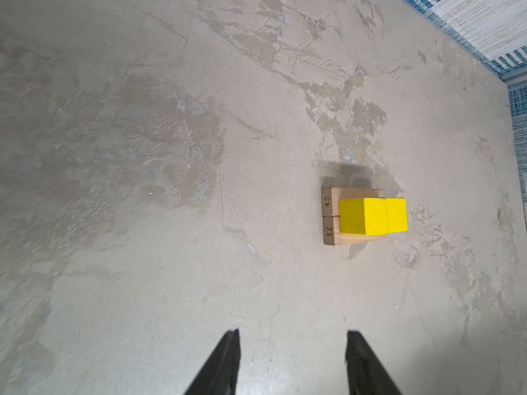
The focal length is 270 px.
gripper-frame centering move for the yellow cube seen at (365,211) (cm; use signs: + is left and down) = -6.3, 4.2
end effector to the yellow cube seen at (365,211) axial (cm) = 12.4
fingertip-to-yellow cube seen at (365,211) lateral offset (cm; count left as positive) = -6.3
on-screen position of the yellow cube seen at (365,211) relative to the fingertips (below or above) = above
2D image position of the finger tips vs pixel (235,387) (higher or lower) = higher
